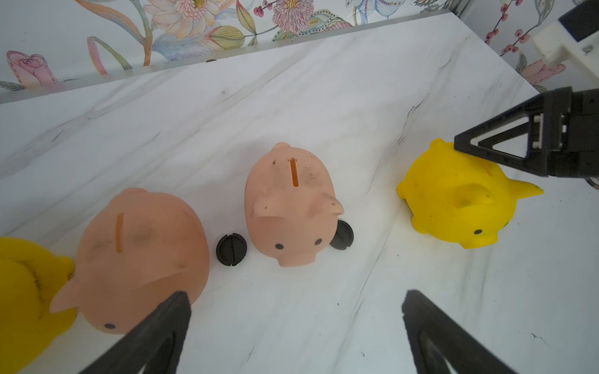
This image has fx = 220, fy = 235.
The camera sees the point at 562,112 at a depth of 17.3 cm.
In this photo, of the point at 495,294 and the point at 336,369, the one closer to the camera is the point at 336,369.
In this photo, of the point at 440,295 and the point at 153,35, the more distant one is the point at 153,35.
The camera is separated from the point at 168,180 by 29.9 cm.
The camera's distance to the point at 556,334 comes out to 27.5 cm.
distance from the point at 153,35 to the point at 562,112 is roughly 52.4 cm
